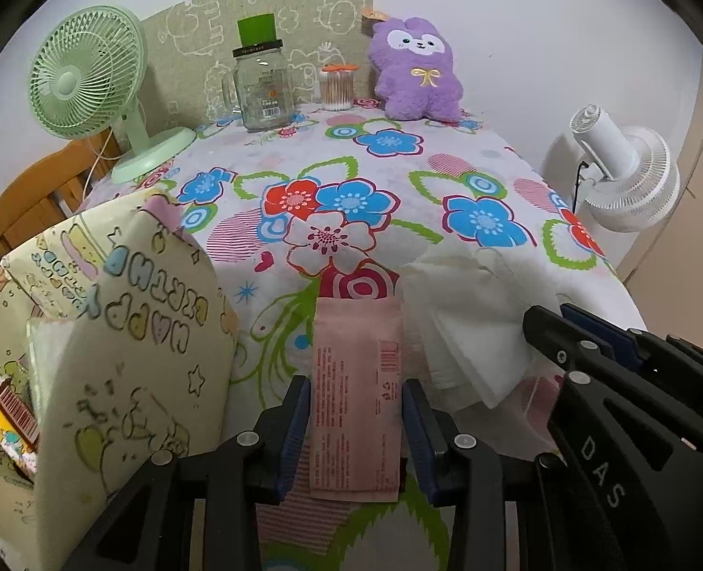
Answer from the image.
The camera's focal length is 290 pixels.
**what depth is the cream gift bag at (112, 338) at
Answer in cm.**
About 6.1 cm

**ok so the purple plush toy at (417, 67) and the pink flat packet at (356, 395), which one is further away from the camera in this shot**
The purple plush toy

**Say the depth of the cotton swab tub at (337, 89). Answer in cm.**
About 39.6 cm

**Is the spot at pixel (415, 69) in excess of 79 cm from the lens? Answer yes or no.**
No

**Relative to the camera, is the spot at pixel (498, 490) nearer than the spot at pixel (368, 290)? Answer yes or no.**
Yes

